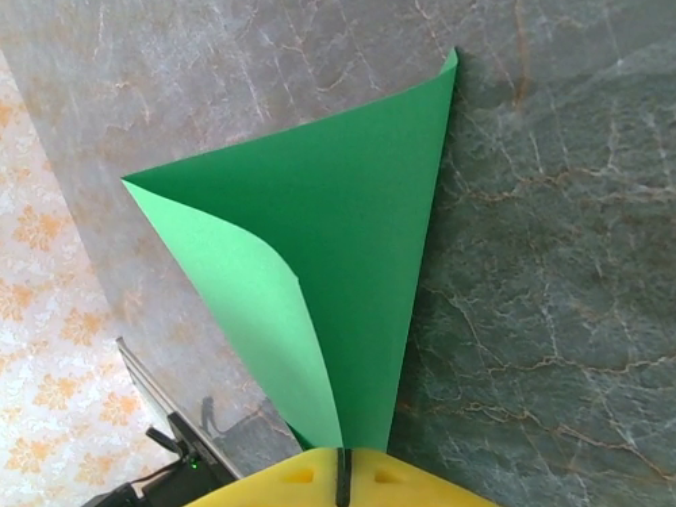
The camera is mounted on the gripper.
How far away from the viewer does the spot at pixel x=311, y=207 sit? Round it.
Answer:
10 centimetres
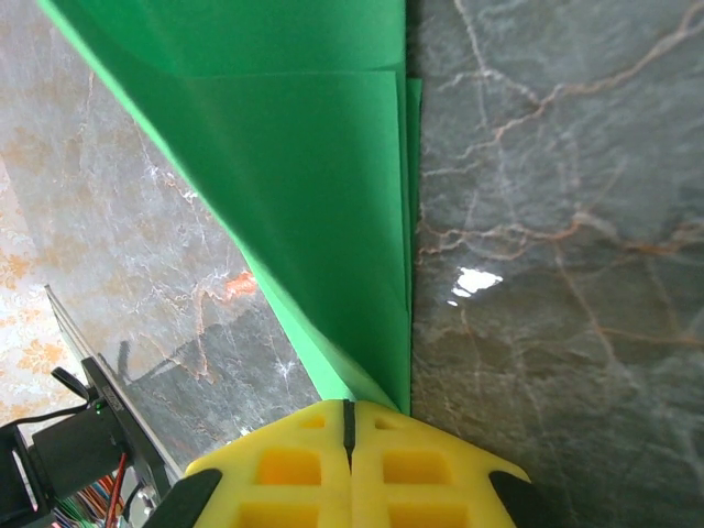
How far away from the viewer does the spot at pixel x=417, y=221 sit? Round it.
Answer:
6 centimetres
